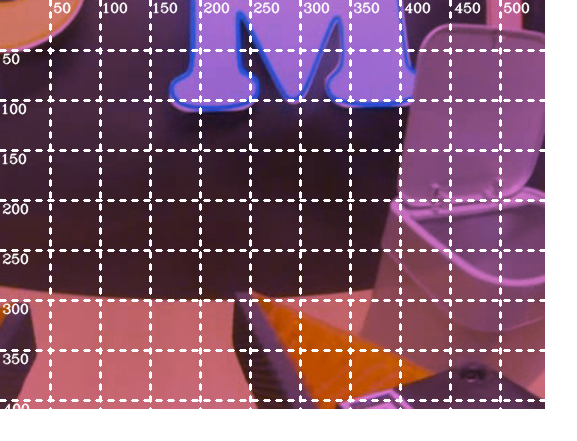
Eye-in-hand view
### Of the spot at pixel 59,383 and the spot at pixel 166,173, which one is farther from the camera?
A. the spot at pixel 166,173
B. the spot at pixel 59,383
A.

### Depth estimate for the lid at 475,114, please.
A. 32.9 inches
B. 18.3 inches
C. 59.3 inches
B.

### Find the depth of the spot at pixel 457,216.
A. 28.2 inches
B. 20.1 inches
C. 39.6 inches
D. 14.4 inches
B.

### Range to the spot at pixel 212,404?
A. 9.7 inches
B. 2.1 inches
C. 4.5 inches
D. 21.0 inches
D.

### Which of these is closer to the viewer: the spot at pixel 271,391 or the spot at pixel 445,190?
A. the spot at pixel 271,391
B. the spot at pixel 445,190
A.

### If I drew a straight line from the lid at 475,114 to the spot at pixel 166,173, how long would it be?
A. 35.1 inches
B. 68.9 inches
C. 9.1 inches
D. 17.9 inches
D.

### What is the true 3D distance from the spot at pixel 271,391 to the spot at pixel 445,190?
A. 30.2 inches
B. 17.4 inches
B.

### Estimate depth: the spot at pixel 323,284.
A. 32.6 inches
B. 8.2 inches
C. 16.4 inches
A.

